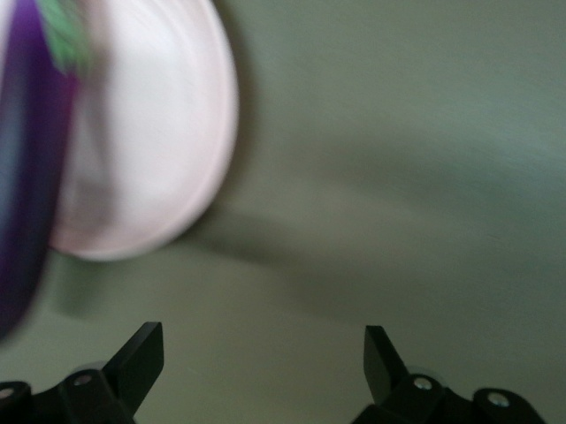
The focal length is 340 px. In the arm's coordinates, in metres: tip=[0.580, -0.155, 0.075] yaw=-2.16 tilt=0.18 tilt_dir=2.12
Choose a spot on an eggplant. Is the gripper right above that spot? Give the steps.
Eggplant: at (38, 92)
Going straight down, the gripper lands at: (279, 276)
Offset right in the picture: about -0.117 m
Offset up in the picture: about 0.121 m
Picture right, in the arm's axes = (cos(yaw), sin(yaw)) = (cos(-2.16), sin(-2.16)) = (-0.556, -0.831)
Picture up, in the arm's axes = (-sin(yaw), cos(yaw)) = (0.831, -0.556)
Move = offset right * picture right + offset up * picture up = -0.117 * (-0.556, -0.831) + 0.121 * (0.831, -0.556) = (0.166, 0.030) m
Goal = tip + move = (0.580, -0.155) + (0.166, 0.030) = (0.746, -0.125) m
Distance to move = sqrt(0.166^2 + 0.030^2) = 0.169 m
Lined up (within 0.02 m)? 0.169 >= 0.02, so no
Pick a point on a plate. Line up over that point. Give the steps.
Plate: at (154, 128)
Going straight down, the gripper lands at: (279, 276)
Offset right in the picture: about -0.076 m
Offset up in the picture: about 0.102 m
Picture right, in the arm's axes = (cos(yaw), sin(yaw)) = (cos(-2.16), sin(-2.16)) = (-0.556, -0.831)
Picture up, in the arm's axes = (-sin(yaw), cos(yaw)) = (0.831, -0.556)
Move = offset right * picture right + offset up * picture up = -0.076 * (-0.556, -0.831) + 0.102 * (0.831, -0.556) = (0.127, 0.006) m
Goal = tip + move = (0.580, -0.155) + (0.127, 0.006) = (0.707, -0.149) m
Distance to move = sqrt(0.127^2 + 0.006^2) = 0.127 m
Lined up before moving (within 0.02 m)? 0.127 >= 0.02, so no
